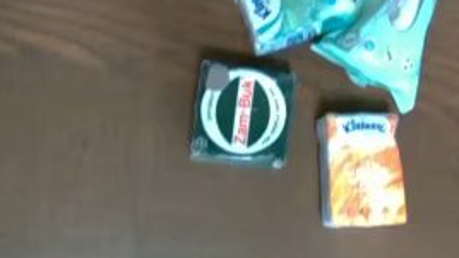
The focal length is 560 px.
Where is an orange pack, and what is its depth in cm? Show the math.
Position in the image: (360, 158)
Opposite edges: (358, 113), (365, 225)
Apparent size = √((365 − 358)² + (225 − 113)²) = 112 px
True size ≈ 7.3 cm
Depth = focal length × true size ÷ apparent size = 560 × 7.3 ÷ 112 = 36.5 cm
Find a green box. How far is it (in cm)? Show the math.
Position in the image: (247, 93)
Opposite edges: (236, 163), (249, 65)
Apparent size = √((249 − 236)² + (163 − 65)²) = 99 px
True size ≈ 6.5 cm
Depth = focal length × true size ÷ apparent size = 560 × 6.5 ÷ 99 = 36.8 cm
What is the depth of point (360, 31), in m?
0.361
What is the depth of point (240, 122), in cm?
36.1
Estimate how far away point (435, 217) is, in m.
0.393
